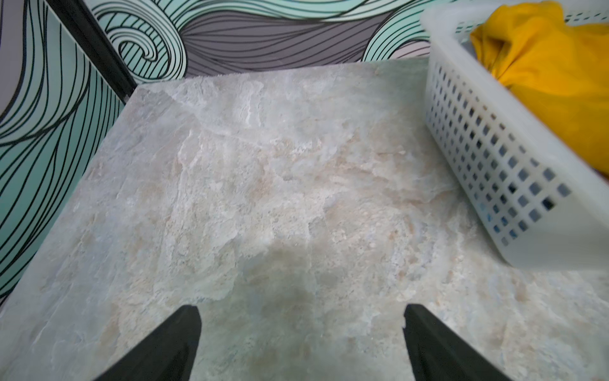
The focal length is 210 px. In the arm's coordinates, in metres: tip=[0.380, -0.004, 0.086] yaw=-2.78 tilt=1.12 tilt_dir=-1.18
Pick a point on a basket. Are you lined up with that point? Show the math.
Basket: at (538, 195)
Where the gripper would land if lowered vertically: (308, 332)
Offset right in the picture ≈ 0.141 m
Offset up in the picture ≈ 0.057 m
Picture right, in the arm's axes = (cos(yaw), sin(yaw)) = (cos(-2.78), sin(-2.78)) = (-0.935, -0.354)
Picture up, in the arm's axes = (-sin(yaw), cos(yaw)) = (0.354, -0.935)
Move = offset right · picture right + offset up · picture up = 0.141 · (-0.935, -0.354) + 0.057 · (0.354, -0.935) = (-0.112, -0.103) m
Goal = tip + move = (0.380, -0.004) + (-0.112, -0.103) = (0.268, -0.107) m
Length of the move = √((-0.112)² + (-0.103)²) = 0.152 m
Lined up (within 0.02 m)? 0.152 ≥ 0.02, so no
